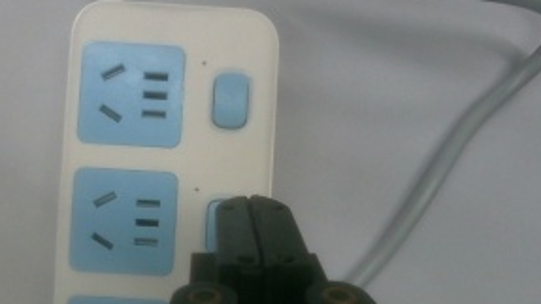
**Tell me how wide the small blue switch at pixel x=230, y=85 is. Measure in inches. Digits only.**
0.4

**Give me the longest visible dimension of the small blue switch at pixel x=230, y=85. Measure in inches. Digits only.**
0.7

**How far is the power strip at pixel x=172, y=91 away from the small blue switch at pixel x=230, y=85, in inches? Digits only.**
0.8

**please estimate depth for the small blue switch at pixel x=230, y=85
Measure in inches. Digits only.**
5.4

